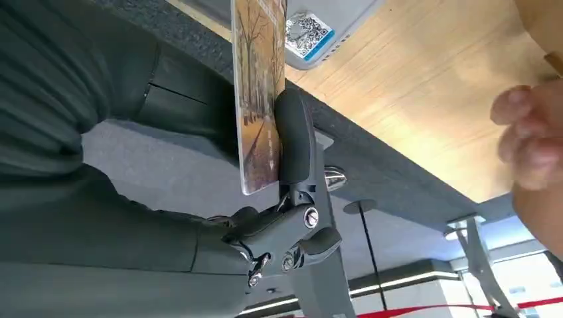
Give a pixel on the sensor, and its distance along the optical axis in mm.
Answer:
(319, 30), 143 mm

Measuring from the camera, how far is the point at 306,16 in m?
0.136

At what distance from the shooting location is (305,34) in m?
0.144

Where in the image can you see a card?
(257, 99)
